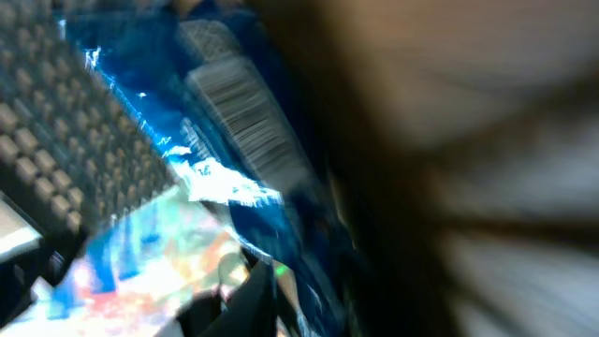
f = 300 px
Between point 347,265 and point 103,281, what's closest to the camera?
point 347,265
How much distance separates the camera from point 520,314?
roughly 2.3 in
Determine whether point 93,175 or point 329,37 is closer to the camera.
point 329,37
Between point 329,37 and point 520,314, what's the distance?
roughly 2.7 in
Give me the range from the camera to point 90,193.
roughly 18.4 in
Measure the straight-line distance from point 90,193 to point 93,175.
roughly 1.2 in
